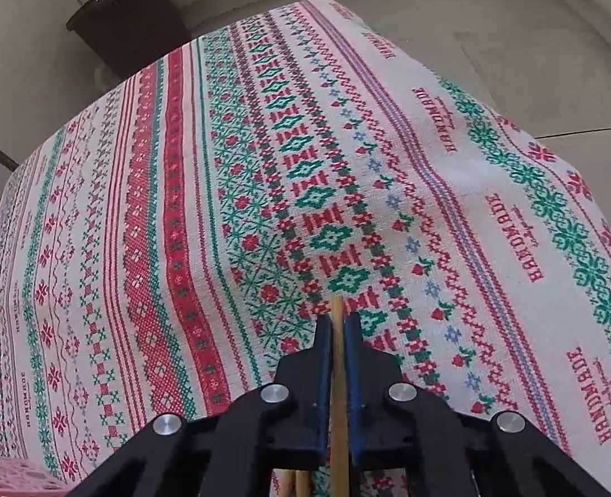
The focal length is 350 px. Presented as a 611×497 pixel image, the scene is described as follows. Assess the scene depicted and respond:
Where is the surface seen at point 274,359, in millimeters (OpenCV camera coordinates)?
(-12, 43, 130)

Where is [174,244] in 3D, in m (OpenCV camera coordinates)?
(-0.063, -0.002, 0.158)

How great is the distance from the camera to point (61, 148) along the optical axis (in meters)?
0.26

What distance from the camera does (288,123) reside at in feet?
0.56

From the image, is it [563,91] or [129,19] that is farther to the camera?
[129,19]

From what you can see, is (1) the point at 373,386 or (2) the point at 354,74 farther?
(2) the point at 354,74

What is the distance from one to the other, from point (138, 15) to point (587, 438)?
873 millimetres

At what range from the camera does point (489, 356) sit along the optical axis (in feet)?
0.35

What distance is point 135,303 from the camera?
0.15 meters

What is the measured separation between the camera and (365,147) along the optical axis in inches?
5.80

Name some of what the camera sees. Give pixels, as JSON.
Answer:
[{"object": "wooden chopstick", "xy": [337, 432]}]

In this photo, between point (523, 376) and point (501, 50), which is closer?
point (523, 376)

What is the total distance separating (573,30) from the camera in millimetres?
459

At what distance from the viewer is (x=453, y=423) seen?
2.51 inches

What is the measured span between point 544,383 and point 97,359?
0.676ft

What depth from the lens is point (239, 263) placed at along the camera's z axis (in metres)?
0.14

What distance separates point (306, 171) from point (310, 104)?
4.7 cm

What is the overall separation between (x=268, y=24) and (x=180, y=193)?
159mm
